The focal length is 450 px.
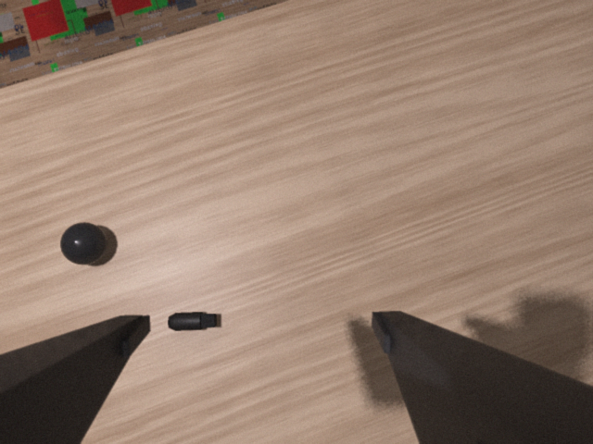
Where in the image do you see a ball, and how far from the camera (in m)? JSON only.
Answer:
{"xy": [83, 243], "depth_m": 0.402}

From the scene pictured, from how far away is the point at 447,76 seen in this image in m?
0.478

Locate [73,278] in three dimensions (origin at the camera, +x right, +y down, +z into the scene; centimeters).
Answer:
(-21.4, 5.5, 43.4)

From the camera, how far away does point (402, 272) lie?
1.455 ft

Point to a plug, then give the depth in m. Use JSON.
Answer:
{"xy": [191, 321], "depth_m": 0.413}

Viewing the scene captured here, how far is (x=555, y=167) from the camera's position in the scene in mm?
465

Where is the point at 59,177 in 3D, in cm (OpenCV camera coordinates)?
(-23.6, -4.5, 45.0)

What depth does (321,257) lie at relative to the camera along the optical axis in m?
0.444

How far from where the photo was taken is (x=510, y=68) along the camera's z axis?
482 mm

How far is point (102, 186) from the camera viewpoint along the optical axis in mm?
450

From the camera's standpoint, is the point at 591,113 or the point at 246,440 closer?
the point at 246,440

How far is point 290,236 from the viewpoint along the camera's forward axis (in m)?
0.446

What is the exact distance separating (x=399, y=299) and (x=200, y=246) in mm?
201

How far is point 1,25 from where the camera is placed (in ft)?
4.675

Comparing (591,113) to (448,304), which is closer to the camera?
(448,304)

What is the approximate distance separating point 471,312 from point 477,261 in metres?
0.050

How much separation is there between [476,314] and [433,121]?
20.0cm

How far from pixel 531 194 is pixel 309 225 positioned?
0.229 metres
